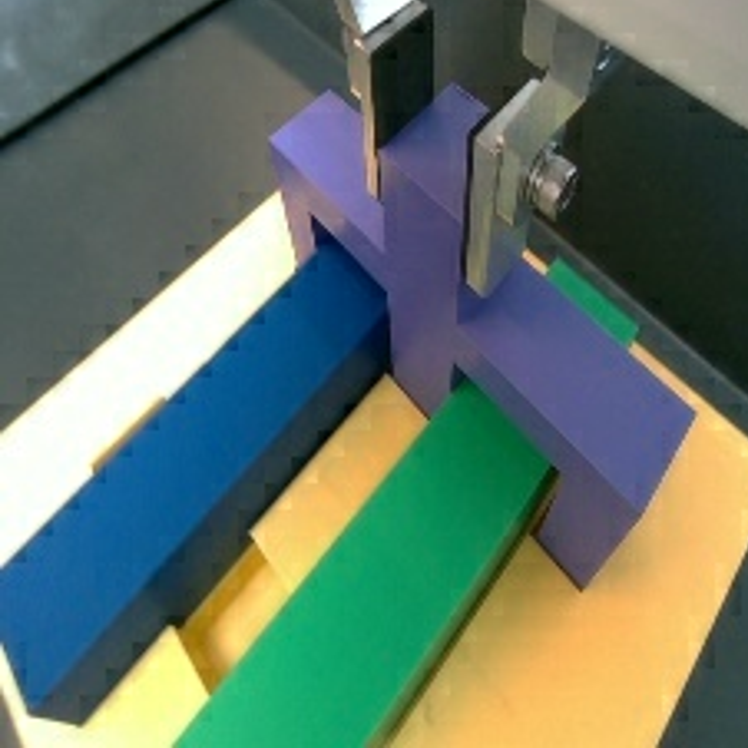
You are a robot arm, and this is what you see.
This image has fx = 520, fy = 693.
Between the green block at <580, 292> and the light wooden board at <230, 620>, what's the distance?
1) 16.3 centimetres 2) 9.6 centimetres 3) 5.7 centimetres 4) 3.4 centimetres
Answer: 1)
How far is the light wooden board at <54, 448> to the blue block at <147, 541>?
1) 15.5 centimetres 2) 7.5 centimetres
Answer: 2)
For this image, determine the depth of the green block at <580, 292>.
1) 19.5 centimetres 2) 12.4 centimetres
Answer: 1)
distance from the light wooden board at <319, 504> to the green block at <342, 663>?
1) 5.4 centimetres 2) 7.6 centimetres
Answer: 1)
